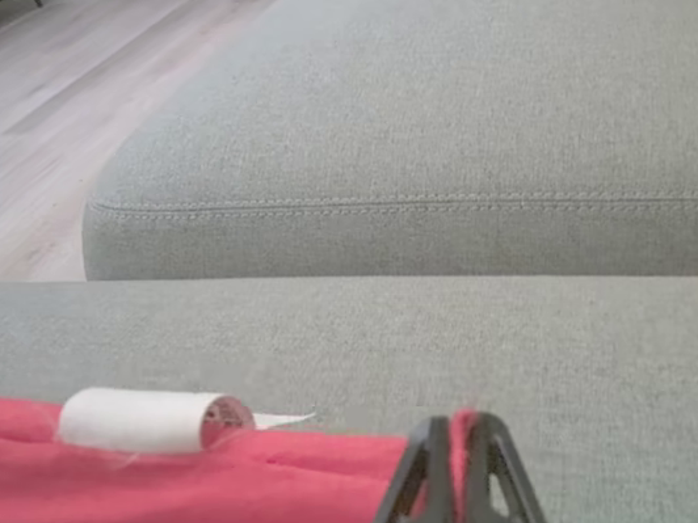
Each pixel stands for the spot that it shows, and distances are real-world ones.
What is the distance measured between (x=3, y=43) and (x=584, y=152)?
2563mm

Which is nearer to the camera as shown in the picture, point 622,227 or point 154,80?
point 622,227

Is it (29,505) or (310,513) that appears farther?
(29,505)

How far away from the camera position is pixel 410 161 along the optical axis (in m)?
0.430

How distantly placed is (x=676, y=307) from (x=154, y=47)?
2061mm

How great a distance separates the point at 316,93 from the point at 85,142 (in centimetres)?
121.8

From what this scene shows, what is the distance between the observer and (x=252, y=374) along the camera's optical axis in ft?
0.808

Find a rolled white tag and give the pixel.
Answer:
[144,418]

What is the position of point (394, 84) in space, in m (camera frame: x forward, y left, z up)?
(0.494, -0.034, 0.124)

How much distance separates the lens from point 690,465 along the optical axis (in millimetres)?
168

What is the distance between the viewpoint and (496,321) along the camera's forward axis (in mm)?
253

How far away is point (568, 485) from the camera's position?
0.171m

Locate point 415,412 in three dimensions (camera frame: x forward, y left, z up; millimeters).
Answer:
(210, -22, -50)

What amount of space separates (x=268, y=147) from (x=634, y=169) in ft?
0.800

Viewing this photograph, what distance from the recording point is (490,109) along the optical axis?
442mm

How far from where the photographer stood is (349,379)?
23.3cm

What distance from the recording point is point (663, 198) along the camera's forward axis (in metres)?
0.364

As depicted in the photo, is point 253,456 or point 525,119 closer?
point 253,456
